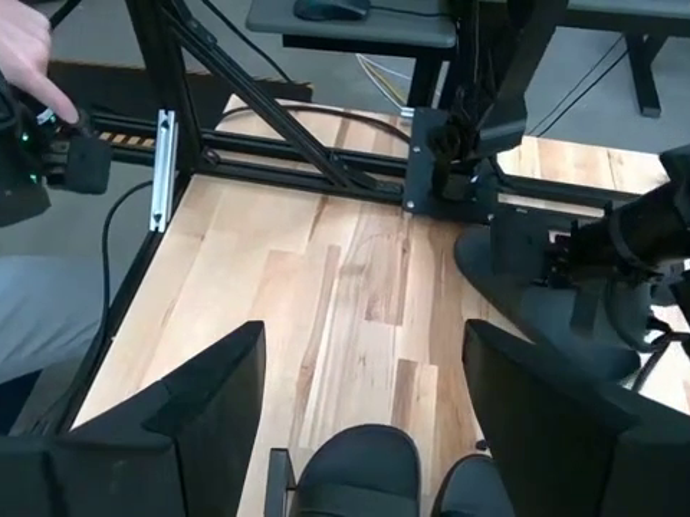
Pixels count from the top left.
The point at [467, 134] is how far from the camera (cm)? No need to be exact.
Approx. 53 cm.
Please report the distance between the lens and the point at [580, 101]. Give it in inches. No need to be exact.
Approx. 83 in.
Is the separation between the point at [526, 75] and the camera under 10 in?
No.
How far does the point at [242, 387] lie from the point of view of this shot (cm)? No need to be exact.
Approx. 8 cm.
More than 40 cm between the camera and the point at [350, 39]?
Yes.
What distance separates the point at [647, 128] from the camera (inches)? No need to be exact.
Approx. 79 in.
